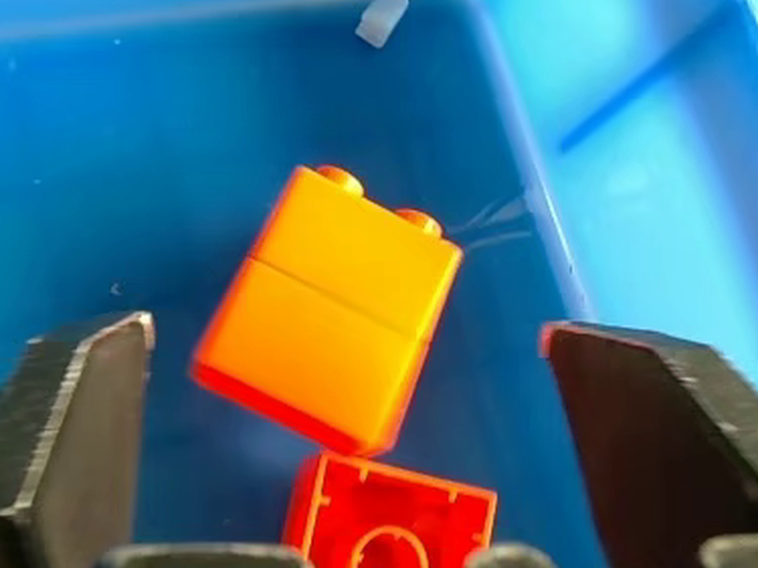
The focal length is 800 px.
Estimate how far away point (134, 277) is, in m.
0.16
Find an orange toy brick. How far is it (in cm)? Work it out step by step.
Pixel: (324, 326)
Edges: (282, 423), (388, 211)
Apparent size = √((388 − 282)² + (423 − 211)²) = 237 px
Real size ≈ 4.0 cm
Distance from the camera = focal length × real size / apparent size = 800 × 4.0 / 237 = 13.5 cm
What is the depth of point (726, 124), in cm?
12.9
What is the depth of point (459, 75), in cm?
18.7
